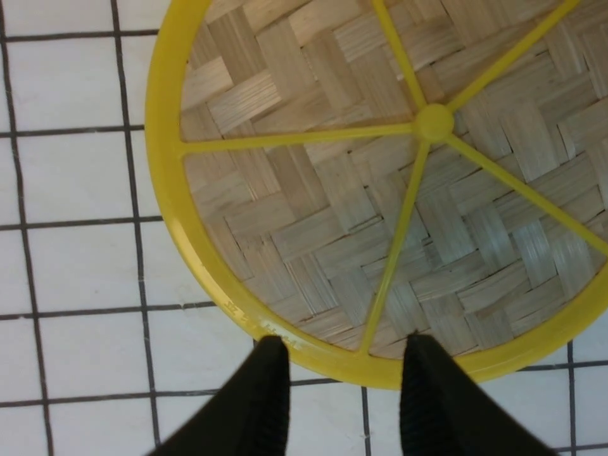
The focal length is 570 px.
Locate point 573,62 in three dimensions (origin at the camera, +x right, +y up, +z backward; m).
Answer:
(0.105, 0.065, -0.219)

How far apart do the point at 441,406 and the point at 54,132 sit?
0.704 feet

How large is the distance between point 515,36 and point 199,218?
14.1cm

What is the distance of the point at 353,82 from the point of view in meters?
0.217

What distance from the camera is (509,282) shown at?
224mm

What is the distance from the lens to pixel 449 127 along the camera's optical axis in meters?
0.204

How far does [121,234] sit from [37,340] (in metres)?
0.060

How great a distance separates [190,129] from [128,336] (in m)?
0.095

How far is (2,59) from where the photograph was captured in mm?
244

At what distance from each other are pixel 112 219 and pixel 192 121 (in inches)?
2.27

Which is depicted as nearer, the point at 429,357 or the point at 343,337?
the point at 429,357

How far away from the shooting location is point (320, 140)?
0.219 meters

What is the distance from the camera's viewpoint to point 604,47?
22.2cm

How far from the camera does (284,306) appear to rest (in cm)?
23.2

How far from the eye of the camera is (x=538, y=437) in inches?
10.19

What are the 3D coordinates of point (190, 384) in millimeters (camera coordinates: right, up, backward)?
(-50, -70, -257)

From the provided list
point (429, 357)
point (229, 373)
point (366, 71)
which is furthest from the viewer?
point (229, 373)

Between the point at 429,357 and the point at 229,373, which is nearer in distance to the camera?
the point at 429,357

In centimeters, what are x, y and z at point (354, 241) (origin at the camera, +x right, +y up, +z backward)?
(2.0, -0.5, -22.2)

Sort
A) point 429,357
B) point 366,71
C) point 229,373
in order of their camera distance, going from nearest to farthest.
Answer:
point 429,357
point 366,71
point 229,373

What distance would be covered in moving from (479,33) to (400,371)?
138mm

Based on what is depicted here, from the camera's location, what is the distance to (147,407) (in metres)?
0.258
